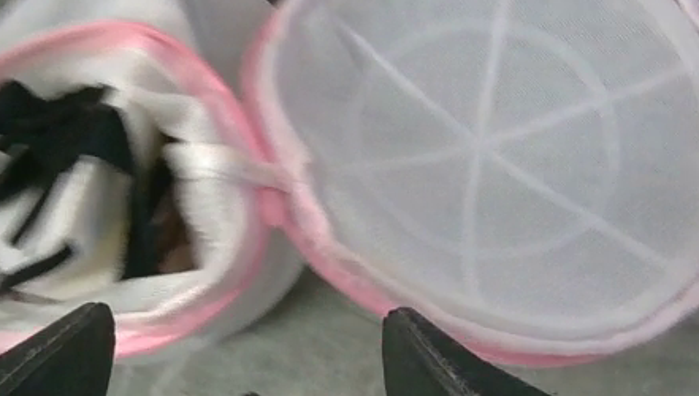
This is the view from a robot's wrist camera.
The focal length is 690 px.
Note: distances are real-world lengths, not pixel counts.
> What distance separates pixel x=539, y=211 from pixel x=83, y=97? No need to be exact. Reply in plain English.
The distance of pixel x=539, y=211 from pixel x=83, y=97 is about 159mm.
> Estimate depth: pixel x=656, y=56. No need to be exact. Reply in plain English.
The range from the camera to pixel x=656, y=56 is 238mm.
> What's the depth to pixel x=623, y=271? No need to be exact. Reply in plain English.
From the lens, pixel x=623, y=271 is about 222mm away.
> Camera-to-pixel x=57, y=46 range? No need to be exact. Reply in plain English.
The distance between the camera and pixel x=57, y=46 comes out to 229mm.
